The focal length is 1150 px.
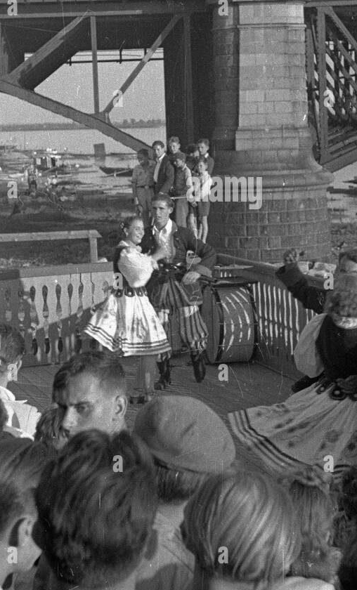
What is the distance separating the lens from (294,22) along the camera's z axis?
26.6 m

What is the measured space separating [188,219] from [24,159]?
28344 millimetres

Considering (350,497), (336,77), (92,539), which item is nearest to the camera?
(92,539)

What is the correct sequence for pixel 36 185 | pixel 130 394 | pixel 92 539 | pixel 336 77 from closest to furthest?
pixel 92 539 < pixel 130 394 < pixel 336 77 < pixel 36 185

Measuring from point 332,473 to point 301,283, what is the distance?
6.80 feet

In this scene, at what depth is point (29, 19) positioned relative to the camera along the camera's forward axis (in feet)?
92.1

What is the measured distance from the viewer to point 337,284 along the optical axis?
5.93 m

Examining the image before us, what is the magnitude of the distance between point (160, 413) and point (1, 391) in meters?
1.94

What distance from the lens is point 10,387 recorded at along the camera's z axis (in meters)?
10.2

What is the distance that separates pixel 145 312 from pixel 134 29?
73.4 feet

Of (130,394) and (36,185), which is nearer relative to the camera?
(130,394)

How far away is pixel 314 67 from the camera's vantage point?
3031 centimetres

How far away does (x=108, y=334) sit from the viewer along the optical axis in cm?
879

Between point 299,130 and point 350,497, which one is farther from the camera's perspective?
point 299,130

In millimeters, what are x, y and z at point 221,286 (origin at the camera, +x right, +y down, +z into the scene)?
(406, -84, 10970)

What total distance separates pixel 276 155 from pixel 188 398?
23.6m

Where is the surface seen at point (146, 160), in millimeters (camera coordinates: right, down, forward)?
(-437, -1833, 15586)

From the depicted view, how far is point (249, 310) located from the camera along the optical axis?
11036mm

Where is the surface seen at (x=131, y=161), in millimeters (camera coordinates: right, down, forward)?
(-2106, -5894, 50666)

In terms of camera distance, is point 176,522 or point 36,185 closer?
point 176,522

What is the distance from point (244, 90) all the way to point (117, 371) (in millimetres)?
22724

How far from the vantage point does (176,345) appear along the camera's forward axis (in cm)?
1013

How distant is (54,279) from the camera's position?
460 inches
